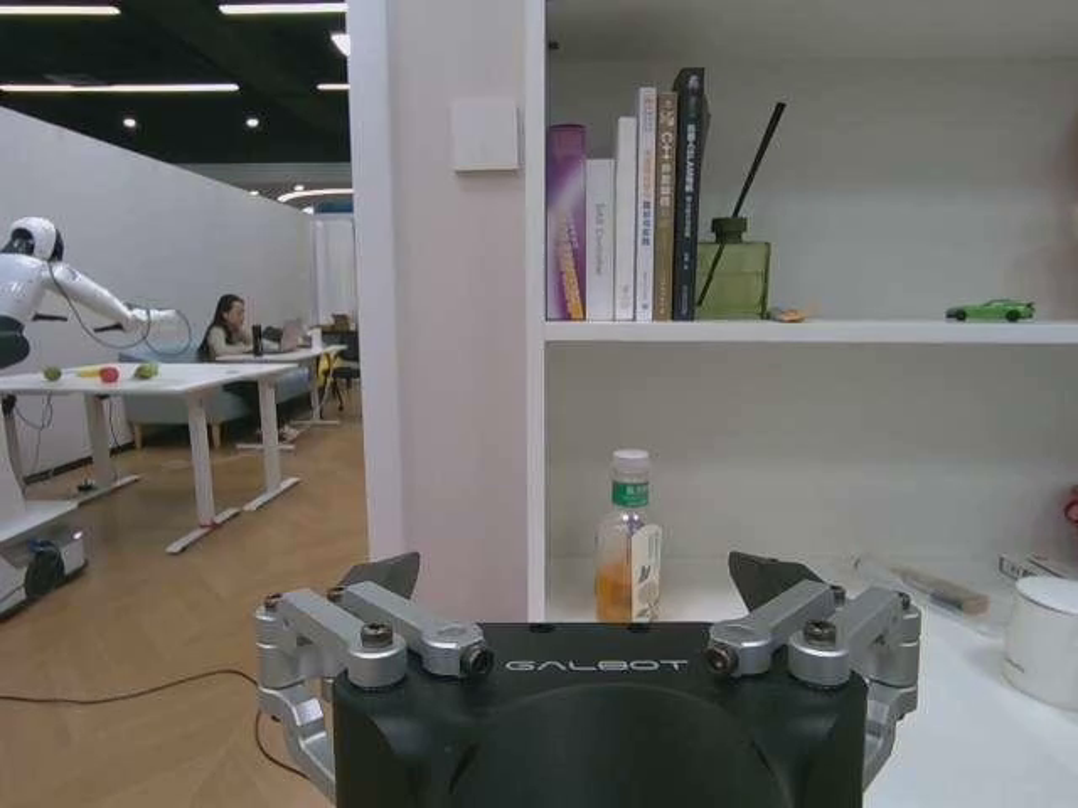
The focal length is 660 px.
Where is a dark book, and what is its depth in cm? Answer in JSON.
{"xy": [691, 79], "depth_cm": 66.9}
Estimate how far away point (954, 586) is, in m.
0.82
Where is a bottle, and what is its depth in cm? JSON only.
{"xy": [627, 539], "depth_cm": 70.8}
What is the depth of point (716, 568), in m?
0.92
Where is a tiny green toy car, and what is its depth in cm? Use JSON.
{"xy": [1008, 310], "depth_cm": 71.8}
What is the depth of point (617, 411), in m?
0.93
